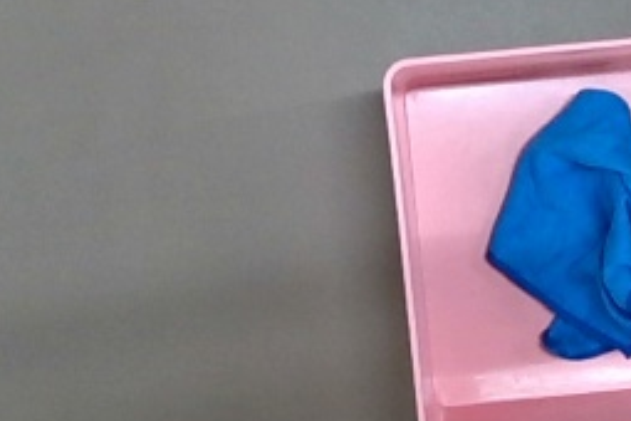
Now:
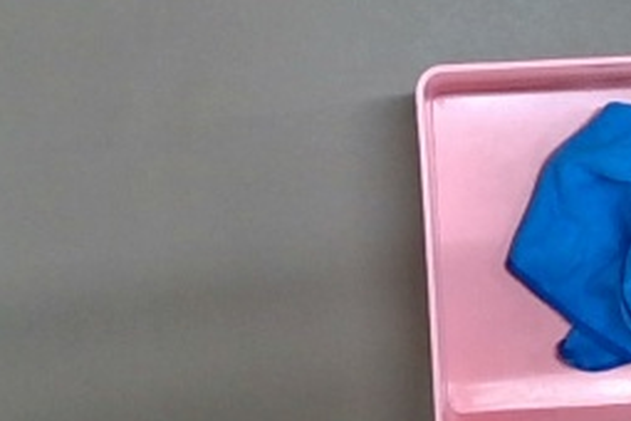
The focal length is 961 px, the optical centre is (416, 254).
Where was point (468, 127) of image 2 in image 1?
[442, 120]
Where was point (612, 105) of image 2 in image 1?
[585, 91]
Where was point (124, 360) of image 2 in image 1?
[110, 367]
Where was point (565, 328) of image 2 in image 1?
[548, 317]
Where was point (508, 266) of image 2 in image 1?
[488, 257]
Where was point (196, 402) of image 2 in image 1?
[183, 406]
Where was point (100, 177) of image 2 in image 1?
[77, 185]
